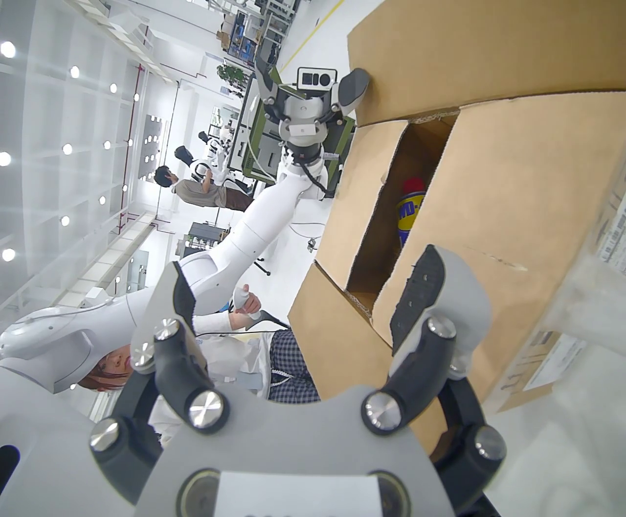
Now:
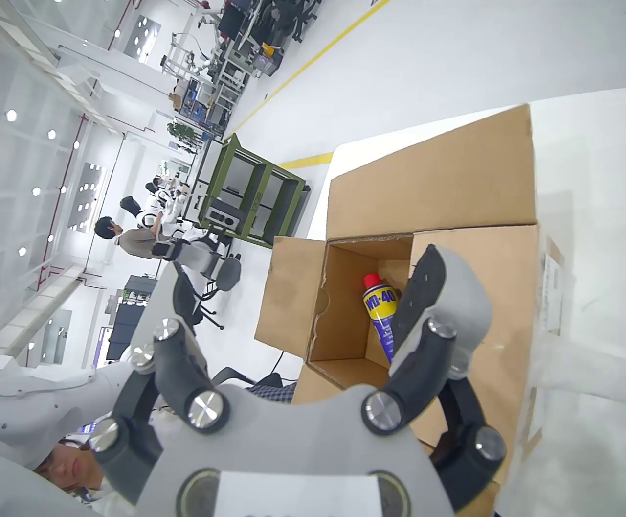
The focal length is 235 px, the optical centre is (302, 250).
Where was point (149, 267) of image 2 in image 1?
[209, 215]
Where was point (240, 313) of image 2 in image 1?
[285, 262]
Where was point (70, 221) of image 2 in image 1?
[140, 172]
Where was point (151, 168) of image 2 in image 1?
[205, 117]
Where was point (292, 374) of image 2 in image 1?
hidden
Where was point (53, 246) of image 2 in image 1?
[128, 196]
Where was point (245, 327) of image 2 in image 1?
[289, 274]
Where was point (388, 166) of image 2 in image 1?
[422, 70]
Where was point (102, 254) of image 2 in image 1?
[169, 202]
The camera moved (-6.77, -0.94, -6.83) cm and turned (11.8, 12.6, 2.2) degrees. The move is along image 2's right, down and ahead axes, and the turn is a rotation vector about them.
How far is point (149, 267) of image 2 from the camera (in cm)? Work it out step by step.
Same point in image 1: (209, 215)
Lens distortion: small
Without the rotation = (209, 215) rotated by (-11.8, -12.6, -2.2) degrees = (143, 268)
Parallax in x = 143 - 149 = -6 px, too small to triangulate
Depth by eye ≈ 540.6 cm
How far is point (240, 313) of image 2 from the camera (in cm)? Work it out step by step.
Same point in image 1: (285, 262)
Lens distortion: small
Without the rotation = (285, 262) rotated by (-11.8, -12.6, -2.2) degrees = (231, 315)
Parallax in x = 231 - 240 = -9 px, too small to triangulate
Depth by eye ≈ 252.5 cm
